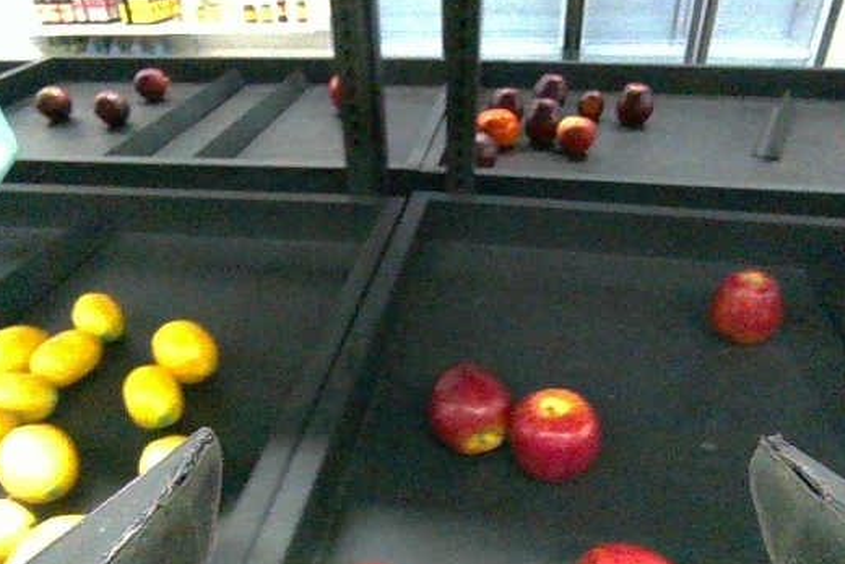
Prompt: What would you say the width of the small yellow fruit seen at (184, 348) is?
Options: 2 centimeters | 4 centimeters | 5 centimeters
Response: 5 centimeters

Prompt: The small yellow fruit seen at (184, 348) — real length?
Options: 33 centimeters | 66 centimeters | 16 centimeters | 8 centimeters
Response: 8 centimeters

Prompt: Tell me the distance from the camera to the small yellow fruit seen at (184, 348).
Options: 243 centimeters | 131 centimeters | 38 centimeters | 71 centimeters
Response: 71 centimeters

